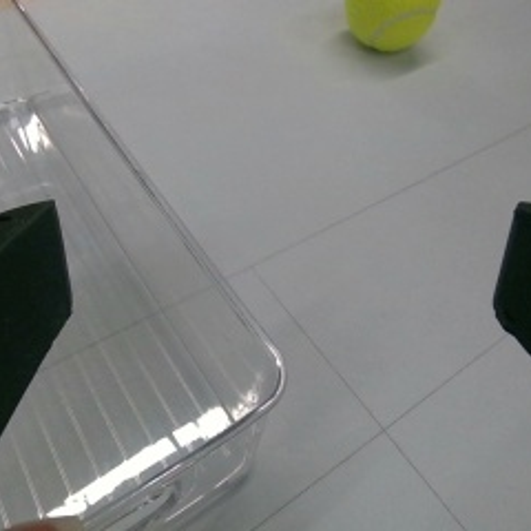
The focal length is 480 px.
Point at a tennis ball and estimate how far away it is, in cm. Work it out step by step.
Pixel: (390, 29)
Opposite edges: (350, 25), (430, 25)
Apparent size = 430 − 350 = 80 px
Real size ≈ 5.4 cm
Depth = focal length × real size / apparent size = 480 × 5.4 / 80 = 32.4 cm
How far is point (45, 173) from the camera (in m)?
0.255
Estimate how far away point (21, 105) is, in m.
0.290
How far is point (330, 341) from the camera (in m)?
0.207
